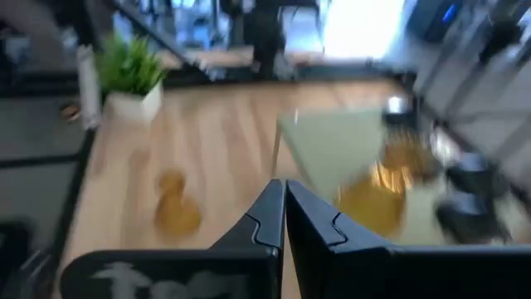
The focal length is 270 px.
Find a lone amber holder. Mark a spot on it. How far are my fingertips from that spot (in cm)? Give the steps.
Where the fingertips would meet: at (290, 193), depth ≈ 10.9 cm
Lone amber holder: at (177, 203), depth ≈ 36.4 cm
Forward = object depth - fingertip depth = 36.4 - 10.9 = 25.5 cm
Right of the fingertips ≈ -12.7 cm
Down from the fingertips ≈ 5.7 cm
Total distance = sqrt(forward^2 + right^2 + down^2) = sqrt(25.5^2 + (-12.7)^2 + 5.7^2) = 29.1 cm
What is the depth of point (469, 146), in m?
0.559
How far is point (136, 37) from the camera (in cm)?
45.8
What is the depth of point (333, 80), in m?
0.713
